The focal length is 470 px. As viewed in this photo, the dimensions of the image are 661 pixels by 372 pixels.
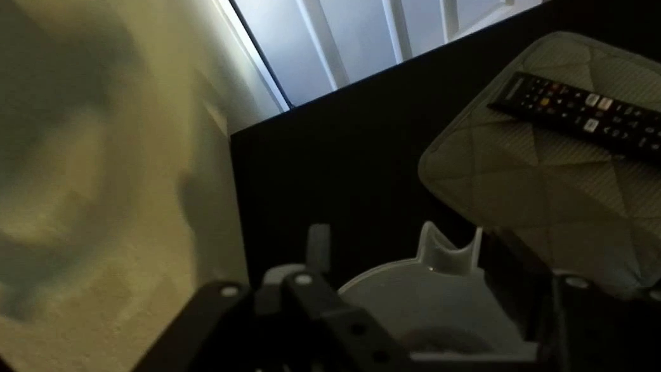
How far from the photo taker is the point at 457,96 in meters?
0.48

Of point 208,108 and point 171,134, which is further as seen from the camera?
point 208,108

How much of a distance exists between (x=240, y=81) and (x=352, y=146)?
1.094 ft

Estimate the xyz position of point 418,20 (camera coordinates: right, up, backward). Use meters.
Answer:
(0.218, 0.408, -1.168)

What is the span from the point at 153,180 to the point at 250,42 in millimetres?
624

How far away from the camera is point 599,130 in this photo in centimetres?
37.0

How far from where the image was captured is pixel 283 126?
54.3 cm

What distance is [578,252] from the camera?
35.1 centimetres

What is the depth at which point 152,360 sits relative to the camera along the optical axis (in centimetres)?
8.9

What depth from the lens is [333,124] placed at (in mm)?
516

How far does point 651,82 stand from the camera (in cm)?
40.2

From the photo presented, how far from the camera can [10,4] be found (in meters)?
0.26

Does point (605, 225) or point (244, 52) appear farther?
point (244, 52)

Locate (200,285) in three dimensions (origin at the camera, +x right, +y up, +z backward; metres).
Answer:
(-0.098, -0.075, -0.347)

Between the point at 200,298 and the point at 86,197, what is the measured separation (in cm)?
18.0

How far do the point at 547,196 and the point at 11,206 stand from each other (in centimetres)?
36.2

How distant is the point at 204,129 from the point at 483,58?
30.2cm

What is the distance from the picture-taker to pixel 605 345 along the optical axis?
0.297ft

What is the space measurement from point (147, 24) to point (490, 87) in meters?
0.33

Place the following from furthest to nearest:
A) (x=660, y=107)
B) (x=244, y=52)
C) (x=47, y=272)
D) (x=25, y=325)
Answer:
(x=244, y=52)
(x=660, y=107)
(x=47, y=272)
(x=25, y=325)

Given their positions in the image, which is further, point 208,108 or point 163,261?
point 208,108

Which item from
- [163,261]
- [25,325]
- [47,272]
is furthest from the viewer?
[163,261]

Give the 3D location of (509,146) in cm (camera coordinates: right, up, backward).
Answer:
(15.7, 3.5, -41.2)
